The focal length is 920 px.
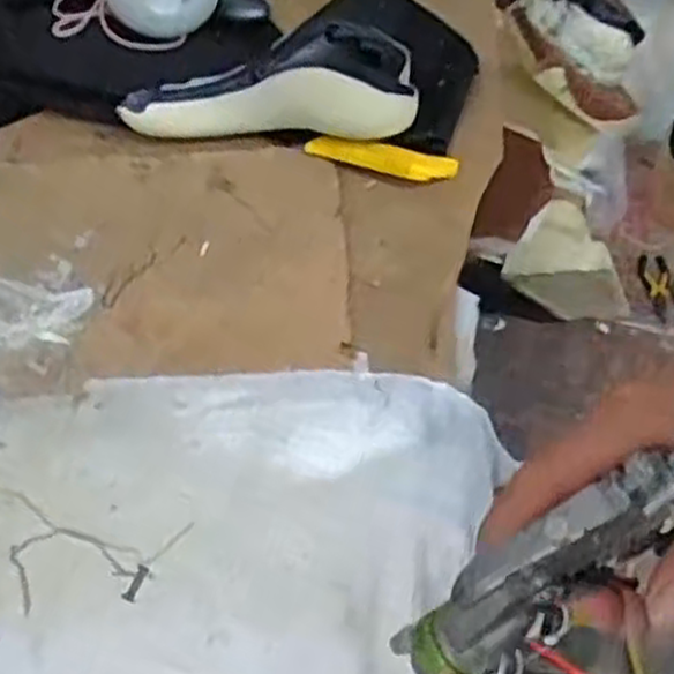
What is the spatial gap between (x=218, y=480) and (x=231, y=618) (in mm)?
93

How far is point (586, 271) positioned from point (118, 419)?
854 mm

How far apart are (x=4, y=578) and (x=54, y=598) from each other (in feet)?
0.122

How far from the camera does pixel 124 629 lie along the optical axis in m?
0.589

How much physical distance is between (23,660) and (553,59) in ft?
3.384

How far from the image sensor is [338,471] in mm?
641

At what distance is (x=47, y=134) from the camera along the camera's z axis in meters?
0.839

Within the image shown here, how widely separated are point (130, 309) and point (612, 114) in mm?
887

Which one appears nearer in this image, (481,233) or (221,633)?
(221,633)

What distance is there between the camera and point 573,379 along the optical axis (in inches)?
61.86

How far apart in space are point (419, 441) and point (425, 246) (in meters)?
0.171

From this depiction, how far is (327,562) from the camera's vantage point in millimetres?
607

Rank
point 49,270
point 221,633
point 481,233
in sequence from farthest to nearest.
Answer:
point 481,233
point 49,270
point 221,633

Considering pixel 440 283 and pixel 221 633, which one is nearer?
pixel 221 633

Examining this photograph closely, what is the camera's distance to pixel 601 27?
126.3 centimetres

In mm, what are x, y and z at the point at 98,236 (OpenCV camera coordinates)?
(-196, -84, 759)

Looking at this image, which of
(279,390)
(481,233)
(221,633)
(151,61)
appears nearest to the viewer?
(221,633)

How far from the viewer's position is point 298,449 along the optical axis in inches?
25.55

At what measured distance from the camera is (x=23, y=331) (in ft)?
2.339

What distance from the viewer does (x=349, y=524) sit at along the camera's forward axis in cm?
61.8

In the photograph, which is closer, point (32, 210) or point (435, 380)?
point (435, 380)

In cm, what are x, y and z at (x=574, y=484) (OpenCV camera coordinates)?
(8.0, 4.9, 31.0)

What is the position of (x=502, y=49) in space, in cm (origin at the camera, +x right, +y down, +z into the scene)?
(24.1, -41.8, 130.1)
